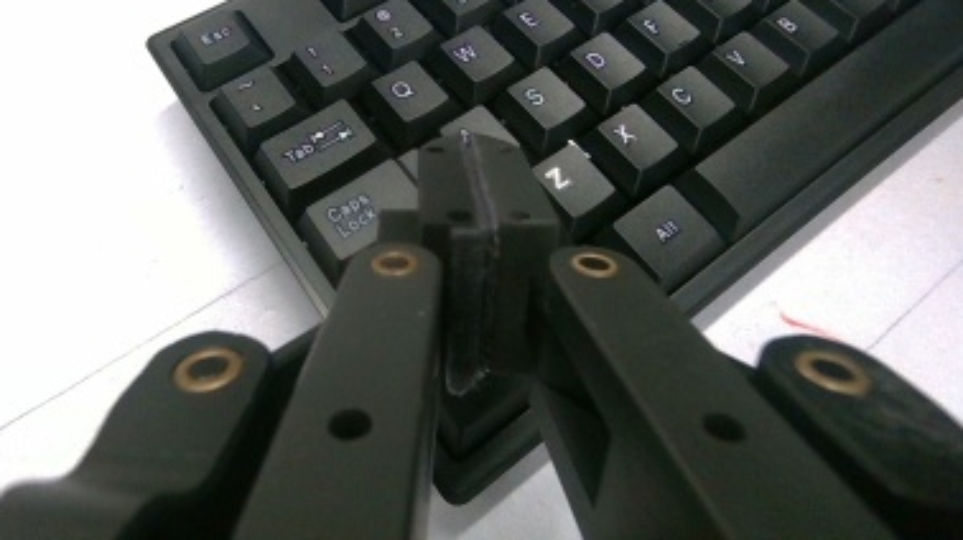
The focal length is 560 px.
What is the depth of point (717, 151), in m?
0.12
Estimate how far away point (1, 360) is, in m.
0.12
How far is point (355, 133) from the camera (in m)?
0.12
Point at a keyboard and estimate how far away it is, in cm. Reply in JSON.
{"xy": [704, 67], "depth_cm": 13.0}
